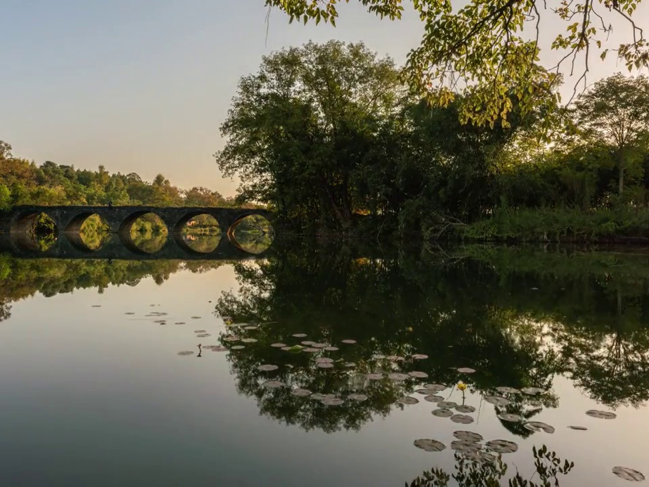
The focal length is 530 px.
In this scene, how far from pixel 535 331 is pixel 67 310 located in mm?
6534

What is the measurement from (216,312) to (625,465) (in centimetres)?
597

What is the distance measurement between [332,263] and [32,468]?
13.8 meters

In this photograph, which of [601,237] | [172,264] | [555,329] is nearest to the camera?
[555,329]

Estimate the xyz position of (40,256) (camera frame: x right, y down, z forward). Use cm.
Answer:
(-1126, 49, 2071)

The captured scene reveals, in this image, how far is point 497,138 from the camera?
2793cm

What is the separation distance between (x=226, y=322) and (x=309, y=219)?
36130 millimetres

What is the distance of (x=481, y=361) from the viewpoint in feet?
16.4

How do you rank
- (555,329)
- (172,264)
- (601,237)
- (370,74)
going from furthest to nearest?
(370,74)
(601,237)
(172,264)
(555,329)

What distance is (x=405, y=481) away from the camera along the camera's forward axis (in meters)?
2.75

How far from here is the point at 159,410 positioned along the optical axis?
3724 millimetres

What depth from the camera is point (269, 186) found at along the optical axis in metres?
39.8

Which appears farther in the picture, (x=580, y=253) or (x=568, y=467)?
(x=580, y=253)

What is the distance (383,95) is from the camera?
35841 millimetres

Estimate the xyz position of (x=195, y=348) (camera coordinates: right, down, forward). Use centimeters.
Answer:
(-138, 111, 559)

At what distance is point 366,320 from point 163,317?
2868 millimetres

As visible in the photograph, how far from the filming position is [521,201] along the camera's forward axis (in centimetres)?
2926

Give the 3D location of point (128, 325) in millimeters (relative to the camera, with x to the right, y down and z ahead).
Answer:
(-2543, 1067, 6816)

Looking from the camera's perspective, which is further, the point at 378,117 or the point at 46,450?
the point at 378,117

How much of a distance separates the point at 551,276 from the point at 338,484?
10.5 metres

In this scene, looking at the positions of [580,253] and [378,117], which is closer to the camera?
[580,253]

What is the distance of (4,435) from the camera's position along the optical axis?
319 cm

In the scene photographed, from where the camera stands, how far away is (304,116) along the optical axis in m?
35.5
